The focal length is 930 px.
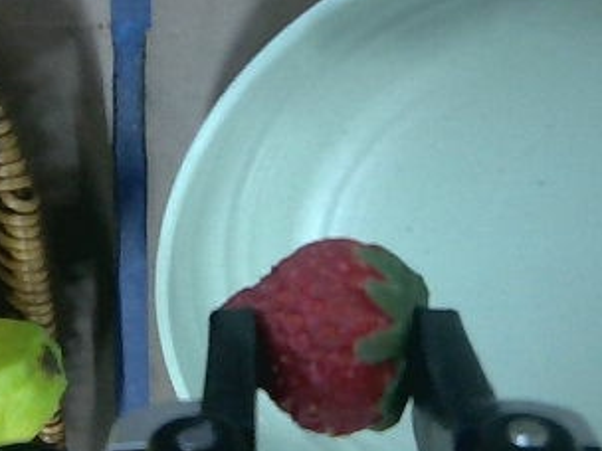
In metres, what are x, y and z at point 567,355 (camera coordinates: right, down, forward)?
(0.067, 0.032, 0.241)

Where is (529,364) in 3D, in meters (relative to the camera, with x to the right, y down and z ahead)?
(0.058, 0.035, 0.243)

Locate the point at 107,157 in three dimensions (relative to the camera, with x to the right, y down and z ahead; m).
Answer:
(-0.048, -0.017, 0.229)

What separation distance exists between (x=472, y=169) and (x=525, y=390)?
0.068 metres

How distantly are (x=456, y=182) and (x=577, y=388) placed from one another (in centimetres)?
6.9

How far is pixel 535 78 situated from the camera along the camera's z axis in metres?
0.199

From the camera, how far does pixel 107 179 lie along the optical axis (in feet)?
0.763

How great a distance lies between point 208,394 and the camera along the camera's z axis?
12.7 cm

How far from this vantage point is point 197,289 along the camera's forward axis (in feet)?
0.732

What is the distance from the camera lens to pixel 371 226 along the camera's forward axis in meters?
0.224

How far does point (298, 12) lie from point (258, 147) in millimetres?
32

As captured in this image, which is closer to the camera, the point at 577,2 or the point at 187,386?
the point at 577,2

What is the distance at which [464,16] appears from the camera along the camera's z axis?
18.6 centimetres

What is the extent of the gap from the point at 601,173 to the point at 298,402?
0.334 ft

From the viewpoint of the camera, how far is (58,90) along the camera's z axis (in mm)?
220

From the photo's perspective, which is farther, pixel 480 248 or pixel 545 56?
pixel 480 248

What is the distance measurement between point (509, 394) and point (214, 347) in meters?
0.130

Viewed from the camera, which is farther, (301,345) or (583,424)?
(301,345)

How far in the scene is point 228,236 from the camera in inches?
8.55

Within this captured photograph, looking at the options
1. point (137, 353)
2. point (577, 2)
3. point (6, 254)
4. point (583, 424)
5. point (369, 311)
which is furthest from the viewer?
point (137, 353)

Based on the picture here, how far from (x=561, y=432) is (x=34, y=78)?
0.505ft

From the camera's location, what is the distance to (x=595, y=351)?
239 mm

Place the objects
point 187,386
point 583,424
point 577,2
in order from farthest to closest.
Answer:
point 187,386 → point 577,2 → point 583,424
